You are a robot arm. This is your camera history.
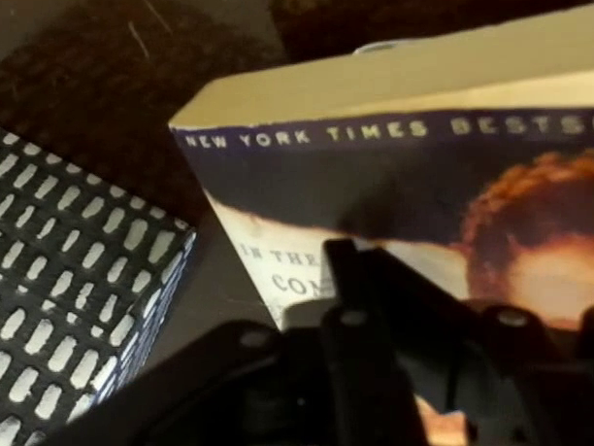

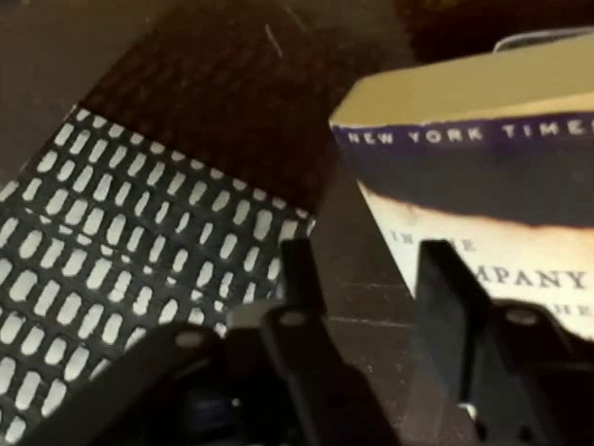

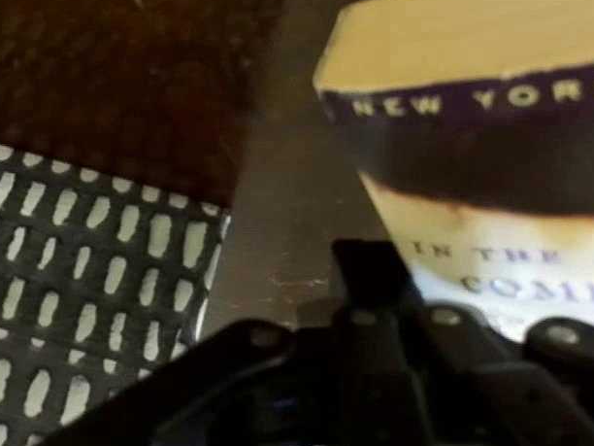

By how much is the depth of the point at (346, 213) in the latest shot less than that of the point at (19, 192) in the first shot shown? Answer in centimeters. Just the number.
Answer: 3.8
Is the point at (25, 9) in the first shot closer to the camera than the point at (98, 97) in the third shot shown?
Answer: no
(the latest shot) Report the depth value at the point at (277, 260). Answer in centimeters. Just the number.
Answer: 24.3
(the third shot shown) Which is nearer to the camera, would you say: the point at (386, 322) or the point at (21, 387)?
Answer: point at (386, 322)
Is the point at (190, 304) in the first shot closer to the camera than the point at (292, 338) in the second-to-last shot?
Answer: no
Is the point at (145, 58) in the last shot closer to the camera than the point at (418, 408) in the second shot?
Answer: yes
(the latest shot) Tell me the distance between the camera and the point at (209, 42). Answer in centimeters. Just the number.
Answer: 17.2
